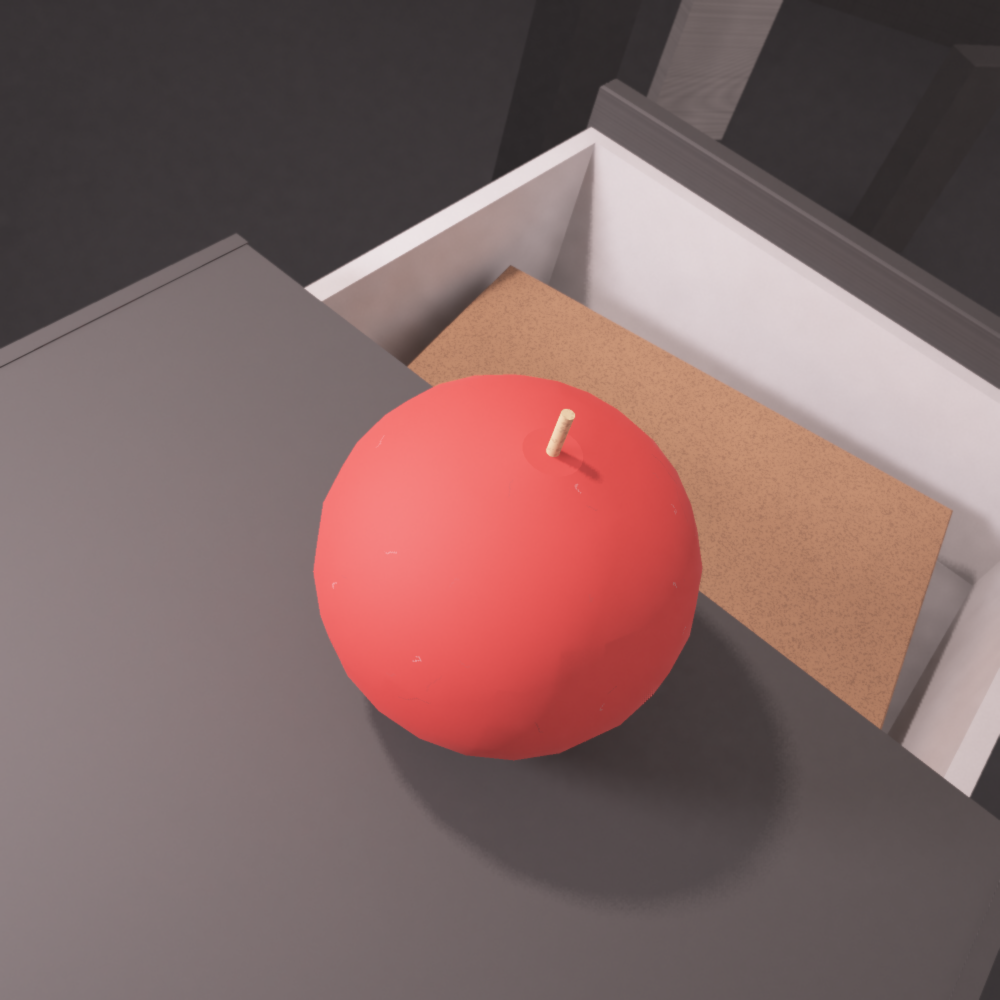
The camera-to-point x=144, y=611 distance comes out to 8.8 in.
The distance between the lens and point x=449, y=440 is 7.2 in.
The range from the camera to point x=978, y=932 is 8.7 in.
